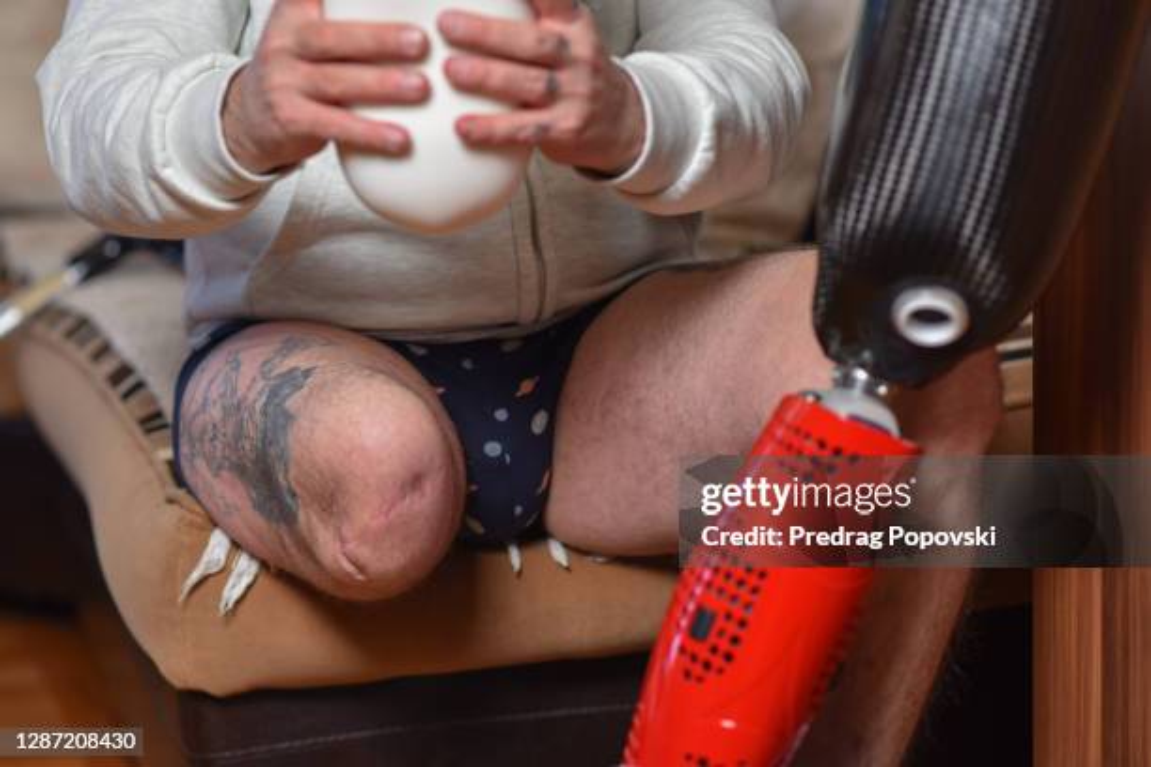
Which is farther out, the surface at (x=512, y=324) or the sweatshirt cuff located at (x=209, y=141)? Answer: Farther: the surface at (x=512, y=324)
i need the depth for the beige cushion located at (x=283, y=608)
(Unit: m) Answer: 2.01 m.
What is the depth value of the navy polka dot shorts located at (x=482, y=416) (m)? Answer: The camera is 2.04 m from the navy polka dot shorts located at (x=482, y=416).
